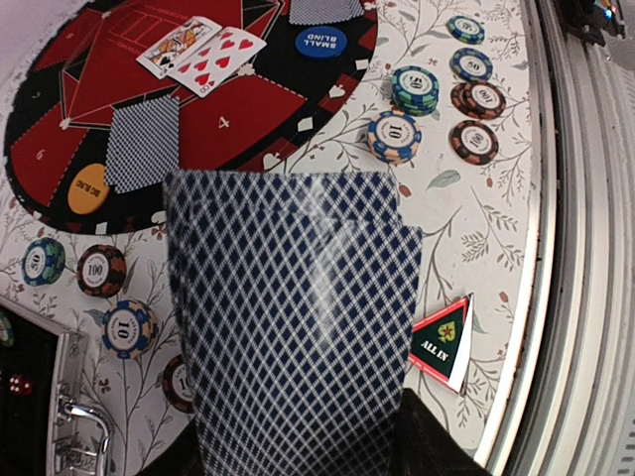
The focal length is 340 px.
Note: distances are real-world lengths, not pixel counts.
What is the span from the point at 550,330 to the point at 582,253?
67 mm

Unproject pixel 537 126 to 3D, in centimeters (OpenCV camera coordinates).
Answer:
(20.8, -10.0, 25.9)

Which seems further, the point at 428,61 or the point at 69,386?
the point at 428,61

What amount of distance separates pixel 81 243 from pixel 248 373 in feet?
0.821

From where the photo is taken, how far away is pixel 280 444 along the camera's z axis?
7.2 cm

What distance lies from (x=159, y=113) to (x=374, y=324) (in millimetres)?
276

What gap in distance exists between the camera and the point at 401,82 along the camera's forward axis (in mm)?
246

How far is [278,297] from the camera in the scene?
7.0 centimetres

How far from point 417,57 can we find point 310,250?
0.923 ft

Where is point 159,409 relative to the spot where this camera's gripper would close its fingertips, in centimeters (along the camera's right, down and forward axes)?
(-10.8, 7.1, 10.3)

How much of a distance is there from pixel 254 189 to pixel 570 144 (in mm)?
316

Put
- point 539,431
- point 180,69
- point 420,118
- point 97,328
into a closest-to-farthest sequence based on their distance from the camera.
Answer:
point 539,431, point 97,328, point 420,118, point 180,69

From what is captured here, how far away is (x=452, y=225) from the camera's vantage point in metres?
0.225

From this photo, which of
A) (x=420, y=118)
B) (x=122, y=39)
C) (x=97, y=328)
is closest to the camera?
(x=97, y=328)

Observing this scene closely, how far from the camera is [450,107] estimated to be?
256 millimetres

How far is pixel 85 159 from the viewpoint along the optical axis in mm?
263

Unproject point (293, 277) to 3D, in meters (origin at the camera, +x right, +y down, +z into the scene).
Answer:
(-0.005, 0.009, 0.071)

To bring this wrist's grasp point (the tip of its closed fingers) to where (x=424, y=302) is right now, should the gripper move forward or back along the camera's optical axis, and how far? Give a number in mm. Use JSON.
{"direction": "forward", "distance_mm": 117}

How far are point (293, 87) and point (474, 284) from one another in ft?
0.690

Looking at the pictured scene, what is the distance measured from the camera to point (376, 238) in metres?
0.077

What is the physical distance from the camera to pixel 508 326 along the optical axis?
0.200m

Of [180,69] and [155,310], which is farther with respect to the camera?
[180,69]

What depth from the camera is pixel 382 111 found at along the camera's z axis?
257 mm

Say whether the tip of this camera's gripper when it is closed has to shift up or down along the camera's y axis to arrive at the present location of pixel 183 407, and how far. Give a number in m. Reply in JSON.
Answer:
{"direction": "down", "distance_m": 0.063}

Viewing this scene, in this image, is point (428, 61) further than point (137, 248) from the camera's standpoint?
Yes

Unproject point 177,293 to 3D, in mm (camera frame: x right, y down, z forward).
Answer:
(-28, 12, 64)

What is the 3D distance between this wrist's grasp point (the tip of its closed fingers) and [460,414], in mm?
147
